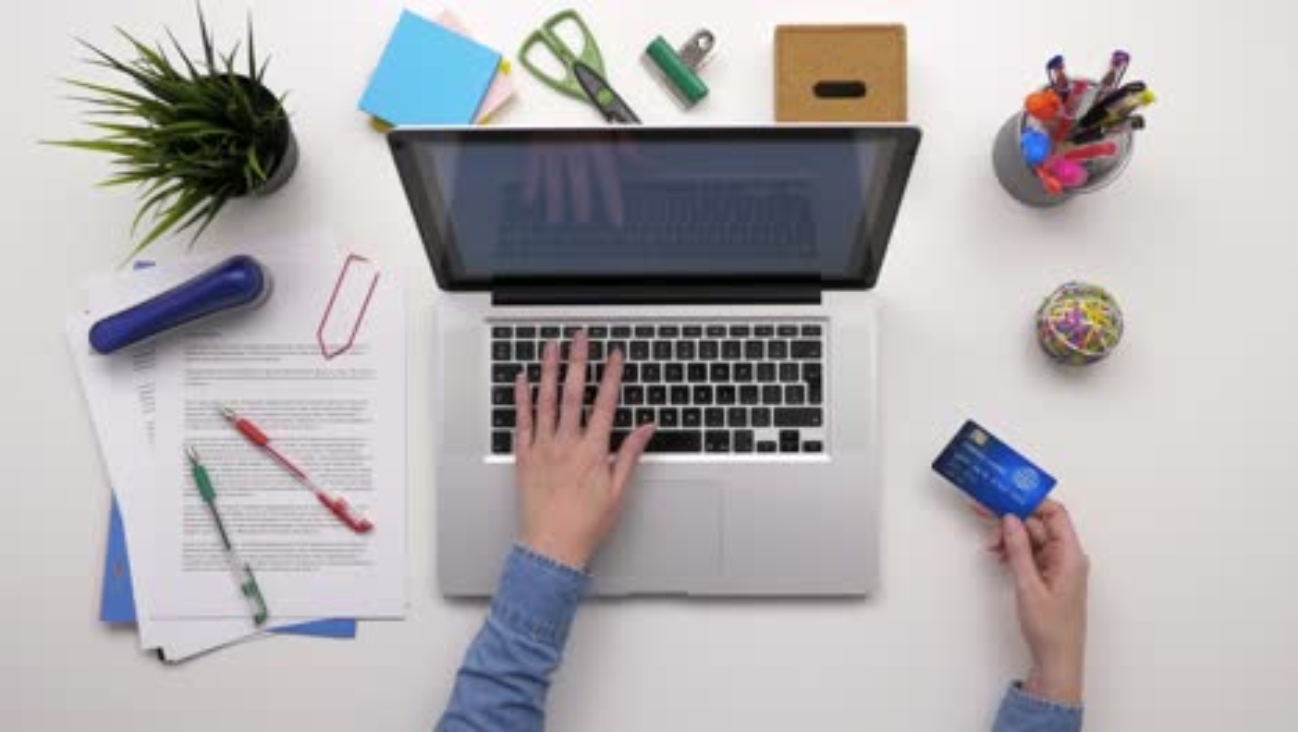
The camera's distance to the silver laptop at (x=683, y=336) comes out to 0.866 m.
The red ballpoint pen at (x=300, y=475) lies at roughly 0.886 m from the camera.
From the lens, the laptop keyboard at (x=683, y=381) is about 0.865 m away.
The picture puts the pen holder cup at (x=1030, y=178) at a depth of 0.858 m.
Looking through the camera, the surface at (x=1293, y=189) is about 0.891 m away.
The surface at (x=827, y=295) has a depth from the camera of 0.866 m.
The Euclidean distance from the pen holder cup at (x=1030, y=178) to the red ballpoint pen at (x=300, y=475) measures 0.634 m.
